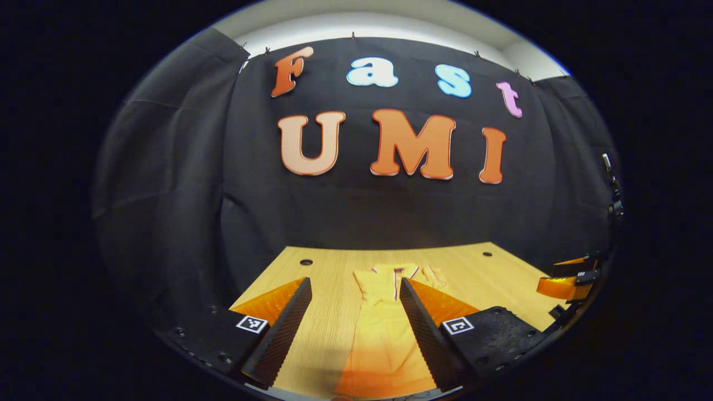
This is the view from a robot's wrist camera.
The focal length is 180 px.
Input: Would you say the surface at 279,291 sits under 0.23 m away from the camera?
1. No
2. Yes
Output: 2
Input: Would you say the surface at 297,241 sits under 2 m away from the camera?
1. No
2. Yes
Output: 2
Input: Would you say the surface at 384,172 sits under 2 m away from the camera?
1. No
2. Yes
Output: 2
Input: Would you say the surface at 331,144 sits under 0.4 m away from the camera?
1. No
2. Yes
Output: 1
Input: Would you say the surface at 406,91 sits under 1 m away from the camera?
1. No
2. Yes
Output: 2
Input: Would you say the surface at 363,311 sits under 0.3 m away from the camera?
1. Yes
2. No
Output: 2
